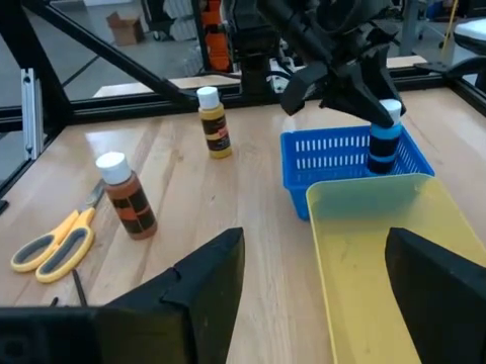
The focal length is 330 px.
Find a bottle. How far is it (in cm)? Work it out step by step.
Location: (124, 190)
Edges: (106, 153), (148, 237)
Size in the image = sqrt((148 - 106)^2 + (237 - 153)^2) = 94 px
Actual size ≈ 10.1 cm
Distance from the camera = focal length * actual size / size in the image = 330 * 10.1 / 94 = 35.5 cm
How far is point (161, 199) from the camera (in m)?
0.42
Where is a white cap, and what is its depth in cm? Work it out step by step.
Location: (112, 166)
Edges: (106, 152), (121, 182)
Size in the image = sqrt((121 - 106)^2 + (182 - 152)^2) = 34 px
Actual size ≈ 3.4 cm
Distance from the camera = focal length * actual size / size in the image = 330 * 3.4 / 34 = 33.0 cm
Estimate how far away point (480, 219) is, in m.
0.35
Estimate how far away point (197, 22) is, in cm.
245.5
